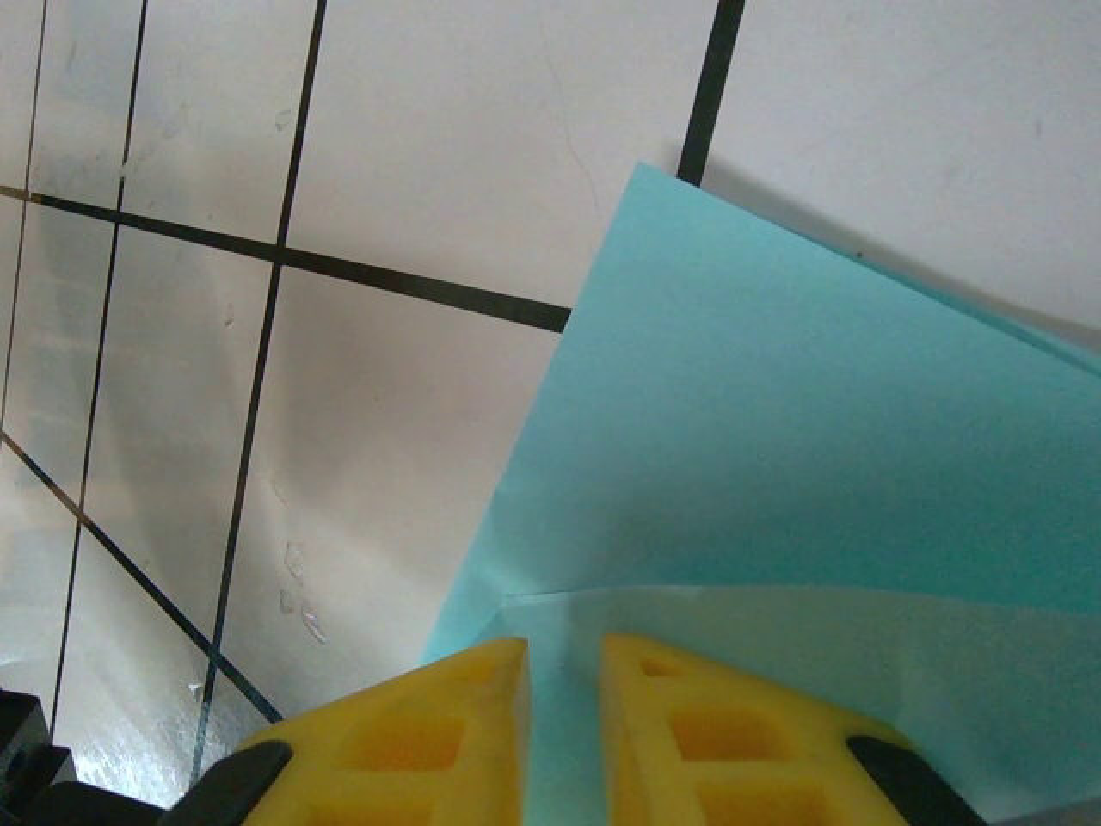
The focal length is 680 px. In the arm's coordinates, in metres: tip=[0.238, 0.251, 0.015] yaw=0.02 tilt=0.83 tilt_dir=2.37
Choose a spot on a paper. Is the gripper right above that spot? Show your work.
Paper: at (776, 465)
Spot straight below the gripper: (591, 661)
Gap right in the picture ≈ 0.029 m
Gap up in the picture ≈ 0.027 m
Picture right, in the arm's axes = (cos(yaw), sin(yaw)) = (cos(0.02), sin(0.02)) = (1.000, 0.020)
Picture up, in the arm's axes = (-sin(yaw), cos(yaw)) = (-0.020, 1.000)
Move = gap right × picture right + gap up × picture up = 0.029 × (1.000, 0.020) + 0.027 × (-0.020, 1.000) = (0.028, 0.028) m
New position = tip + move = (0.238, 0.251) + (0.028, 0.028) = (0.266, 0.279) m
Length of the move = √(0.028² + 0.028²) = 0.040 m
Lined up (within 0.02 m)? 0.040 ≥ 0.02, so no
